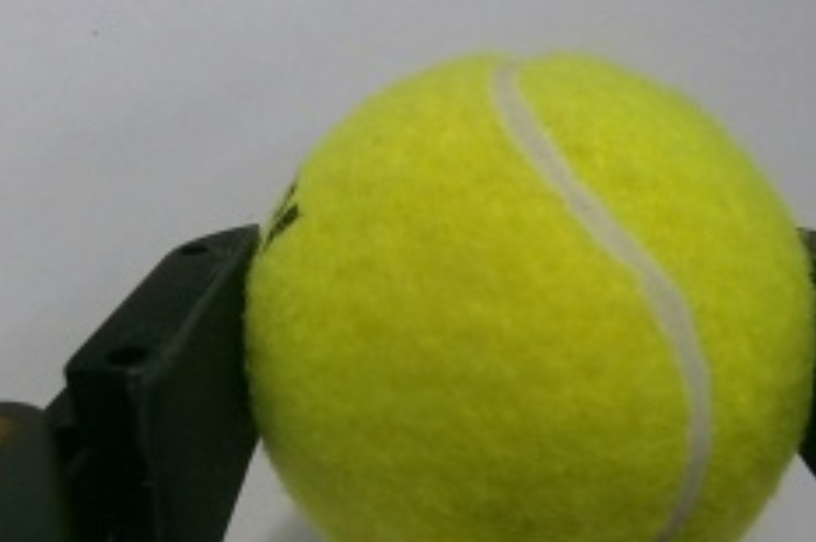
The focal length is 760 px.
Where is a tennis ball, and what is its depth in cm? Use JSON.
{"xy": [534, 295], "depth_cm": 7.4}
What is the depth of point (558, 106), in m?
0.08
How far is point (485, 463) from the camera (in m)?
0.08
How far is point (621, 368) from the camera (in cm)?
7.4
